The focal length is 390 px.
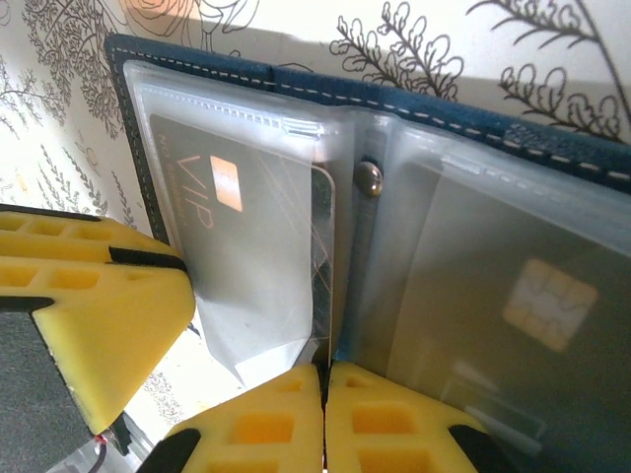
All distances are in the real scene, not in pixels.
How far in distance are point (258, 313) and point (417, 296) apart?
0.044 metres

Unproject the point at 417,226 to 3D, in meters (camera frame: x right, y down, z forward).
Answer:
(0.017, -0.002, 0.065)

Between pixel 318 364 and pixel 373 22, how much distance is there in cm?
7.1

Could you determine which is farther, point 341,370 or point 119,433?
point 119,433

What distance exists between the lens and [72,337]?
8.0cm

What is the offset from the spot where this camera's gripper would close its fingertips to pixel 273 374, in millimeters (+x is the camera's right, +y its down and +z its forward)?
(-14, 4, 16)

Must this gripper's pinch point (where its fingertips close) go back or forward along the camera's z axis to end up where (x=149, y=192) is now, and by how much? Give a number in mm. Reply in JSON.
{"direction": "forward", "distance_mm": 36}

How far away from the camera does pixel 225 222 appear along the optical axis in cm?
9.0

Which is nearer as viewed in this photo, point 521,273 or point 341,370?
point 521,273

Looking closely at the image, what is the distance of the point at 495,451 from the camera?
0.180ft

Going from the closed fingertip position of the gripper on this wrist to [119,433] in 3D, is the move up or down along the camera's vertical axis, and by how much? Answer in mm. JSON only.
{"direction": "down", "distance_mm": 143}

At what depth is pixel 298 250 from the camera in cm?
7.7

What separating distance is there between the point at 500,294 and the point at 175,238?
89 mm

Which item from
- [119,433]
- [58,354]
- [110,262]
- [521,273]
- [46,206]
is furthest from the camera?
[119,433]

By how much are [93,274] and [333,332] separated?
6.1 centimetres

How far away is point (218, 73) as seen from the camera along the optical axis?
0.084 metres

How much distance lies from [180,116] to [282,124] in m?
0.030

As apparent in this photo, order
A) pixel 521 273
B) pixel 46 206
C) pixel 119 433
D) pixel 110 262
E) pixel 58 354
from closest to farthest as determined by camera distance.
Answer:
pixel 521 273, pixel 58 354, pixel 110 262, pixel 46 206, pixel 119 433

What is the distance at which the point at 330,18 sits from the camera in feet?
0.219

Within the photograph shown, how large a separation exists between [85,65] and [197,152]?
79 millimetres

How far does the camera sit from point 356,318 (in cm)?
8.4

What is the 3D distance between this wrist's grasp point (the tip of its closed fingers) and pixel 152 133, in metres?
0.074

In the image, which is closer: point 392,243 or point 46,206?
point 392,243

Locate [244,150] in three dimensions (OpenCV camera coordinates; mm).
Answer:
(-14, -17, 74)

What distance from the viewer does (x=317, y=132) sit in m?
0.062

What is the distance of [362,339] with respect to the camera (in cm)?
8.6

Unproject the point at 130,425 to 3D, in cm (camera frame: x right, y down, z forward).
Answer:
(-16.3, 16.4, 33.0)
